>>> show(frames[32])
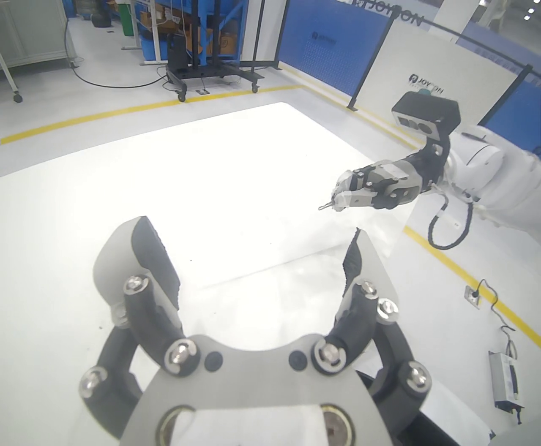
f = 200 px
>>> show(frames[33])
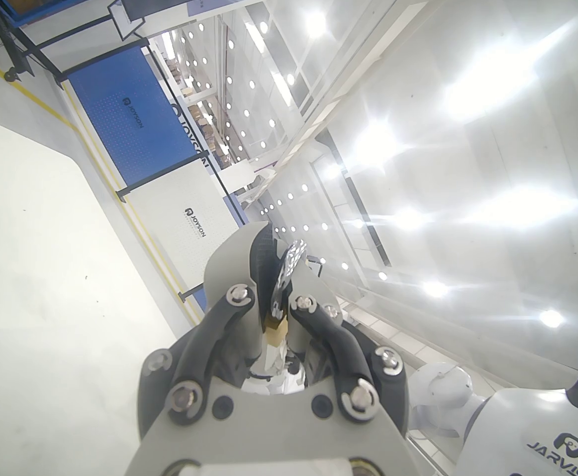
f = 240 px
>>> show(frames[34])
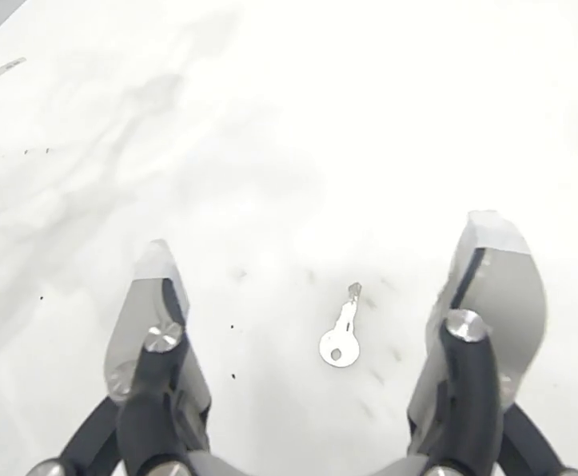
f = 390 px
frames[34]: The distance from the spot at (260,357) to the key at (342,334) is 43 mm.
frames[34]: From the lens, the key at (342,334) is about 192 mm away.
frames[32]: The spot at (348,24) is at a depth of 2325 mm.
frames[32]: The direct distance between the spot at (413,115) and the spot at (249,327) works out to 337 mm.
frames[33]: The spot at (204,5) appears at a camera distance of 2561 mm.
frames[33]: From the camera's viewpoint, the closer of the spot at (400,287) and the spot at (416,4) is the spot at (416,4).
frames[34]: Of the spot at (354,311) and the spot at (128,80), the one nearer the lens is the spot at (354,311).
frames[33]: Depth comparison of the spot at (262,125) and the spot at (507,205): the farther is the spot at (262,125).
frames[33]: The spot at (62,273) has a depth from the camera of 328 mm.
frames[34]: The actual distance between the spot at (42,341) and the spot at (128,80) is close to 221 mm.
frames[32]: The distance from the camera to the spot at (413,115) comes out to 220 mm.
